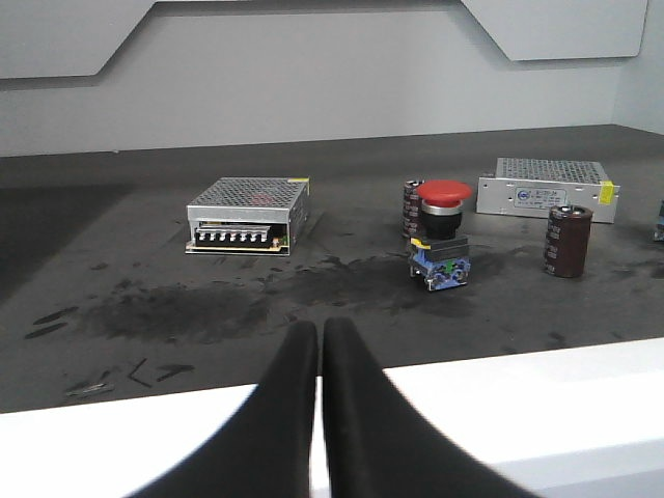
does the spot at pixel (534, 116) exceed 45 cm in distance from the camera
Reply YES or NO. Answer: YES.
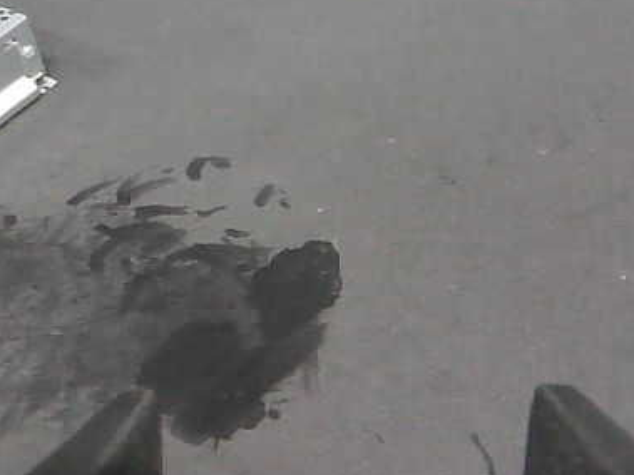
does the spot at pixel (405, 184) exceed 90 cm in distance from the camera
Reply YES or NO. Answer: NO.
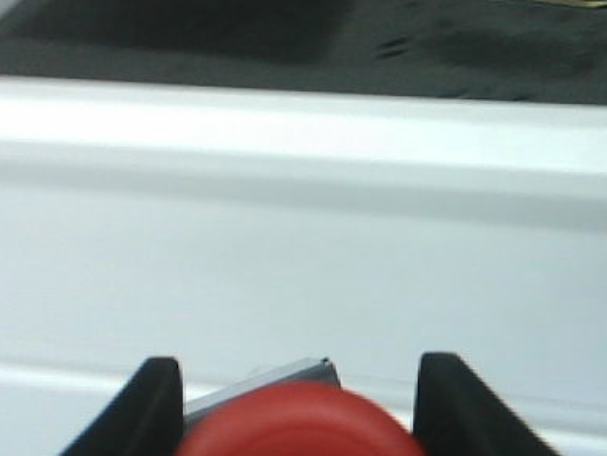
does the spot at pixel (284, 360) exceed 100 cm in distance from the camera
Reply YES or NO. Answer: NO.
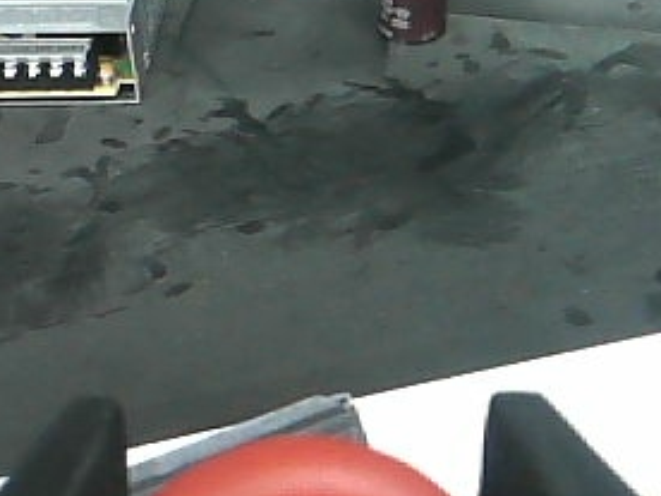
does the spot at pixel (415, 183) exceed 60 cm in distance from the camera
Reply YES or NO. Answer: NO.
